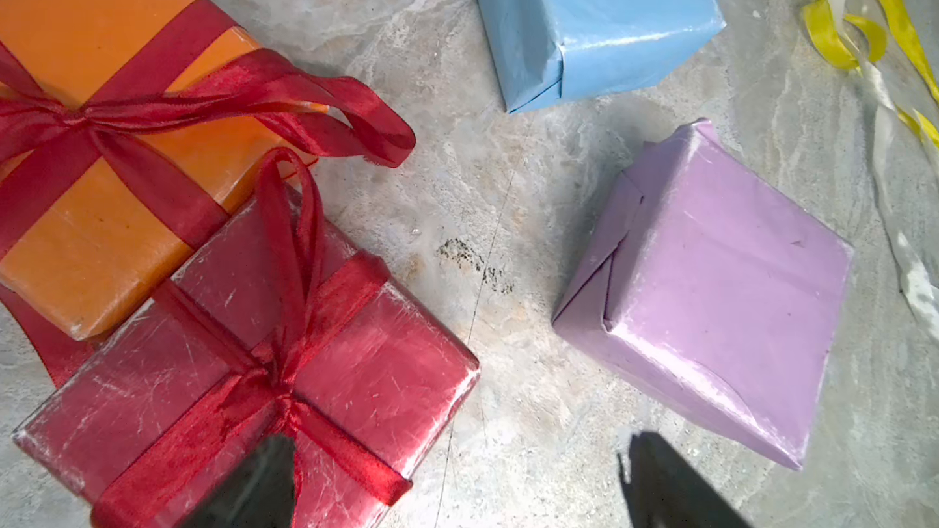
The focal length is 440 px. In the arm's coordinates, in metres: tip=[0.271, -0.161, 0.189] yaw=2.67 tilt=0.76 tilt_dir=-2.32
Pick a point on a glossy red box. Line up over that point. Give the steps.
Glossy red box: pixel (371, 376)
Where the gripper would land: (400, 384)
Gap right in the picture ≈ -0.013 m
Gap up in the picture ≈ 0.003 m
Picture right, in the arm's axes = (cos(yaw), sin(yaw)) = (cos(2.67), sin(2.67)) = (-0.891, 0.454)
Picture up, in the arm's axes = (-sin(yaw), cos(yaw)) = (-0.454, -0.891)
Move = gap right · picture right + gap up · picture up = -0.013 · (-0.891, 0.454) + 0.003 · (-0.454, -0.891) = (0.010, -0.009) m
Target = tip + move = (0.271, -0.161) + (0.010, -0.009) = (0.281, -0.170) m
Distance to move = √(0.010² + (-0.009)²) = 0.013 m
Lined up before the move (within 0.02 m)? 0.013 < 0.02, so yes
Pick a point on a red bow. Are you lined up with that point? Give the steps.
Red bow: pixel (277, 389)
Where the gripper would land: (400, 384)
Gap right in the picture ≈ -0.050 m
Gap up in the picture ≈ 0.001 m
Picture right, in the arm's axes = (cos(yaw), sin(yaw)) = (cos(2.67), sin(2.67)) = (-0.891, 0.454)
Picture up, in the arm's axes = (-sin(yaw), cos(yaw)) = (-0.454, -0.891)
Move = gap right · picture right + gap up · picture up = -0.050 · (-0.891, 0.454) + 0.001 · (-0.454, -0.891) = (0.044, -0.024) m
Target = tip + move = (0.271, -0.161) + (0.044, -0.024) = (0.315, -0.185) m
Distance to move = √(0.044² + (-0.024)²) = 0.050 m
Lined up (within 0.02 m)? 0.050 ≥ 0.02, so no
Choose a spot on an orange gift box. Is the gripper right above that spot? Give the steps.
Orange gift box: pixel (67, 4)
Where the gripper would land: (400, 384)
Gap right in the picture ≈ -0.153 m
Gap up in the picture ≈ 0.153 m
Picture right, in the arm's axes = (cos(yaw), sin(yaw)) = (cos(2.67), sin(2.67)) = (-0.891, 0.454)
Picture up, in the arm's axes = (-sin(yaw), cos(yaw)) = (-0.454, -0.891)
Move = gap right · picture right + gap up · picture up = -0.153 · (-0.891, 0.454) + 0.153 · (-0.454, -0.891) = (0.067, -0.206) m
Target = tip + move = (0.271, -0.161) + (0.067, -0.206) = (0.338, -0.367) m
Distance to move = √(0.067² + (-0.206)²) = 0.217 m
Lined up (within 0.02 m)? 0.217 ≥ 0.02, so no
